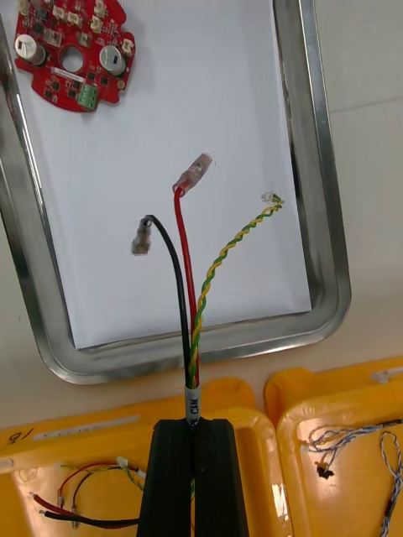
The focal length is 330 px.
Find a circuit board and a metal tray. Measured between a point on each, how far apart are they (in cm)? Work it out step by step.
Circuit board: pixel (42, 42), depth ~ 25.2 cm
Metal tray: pixel (21, 202), depth ~ 26.0 cm
Difference in the image plane ~ 12.4 cm
Depth difference = 26.0 - 25.2 = 0.8 cm
Distance = sqrt(difference in the image plane**2 + depth difference**2) = sqrt(12.4**2 + 0.8**2) = 12.4 cm
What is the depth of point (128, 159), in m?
0.274
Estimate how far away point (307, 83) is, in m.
0.242
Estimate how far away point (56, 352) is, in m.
0.274
